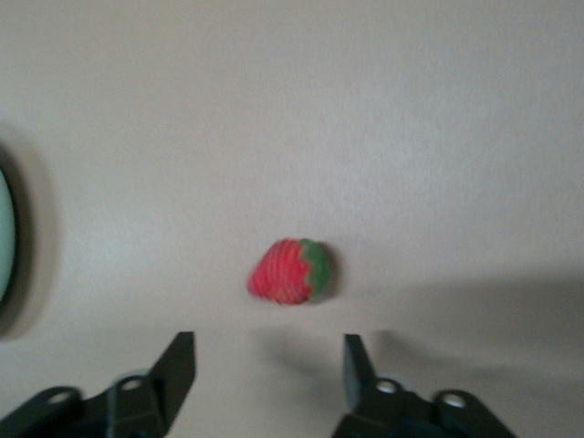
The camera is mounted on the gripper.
Relative to where the jaws point in the wrist view, the small red strawberry is 3.3 cm up.
Seen from the wrist camera, the small red strawberry is offset from the fingertips by 1.0 cm right.
In the pointing direction, the distance still to close between the jaws and the small red strawberry is 1.3 cm.
